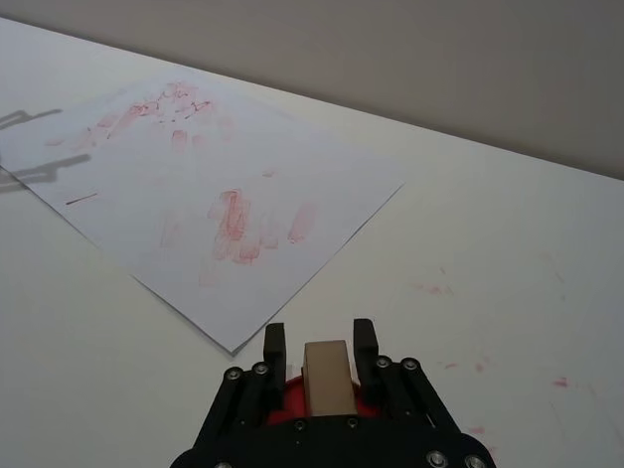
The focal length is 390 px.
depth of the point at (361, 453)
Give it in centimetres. ~9.9 centimetres
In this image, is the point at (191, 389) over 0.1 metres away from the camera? yes
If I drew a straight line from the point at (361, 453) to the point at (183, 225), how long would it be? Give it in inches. ~8.4 inches
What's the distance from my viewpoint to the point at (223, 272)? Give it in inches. ~9.8 inches
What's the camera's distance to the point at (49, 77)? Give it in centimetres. ~40.2 centimetres
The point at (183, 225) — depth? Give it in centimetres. ~27.6 centimetres
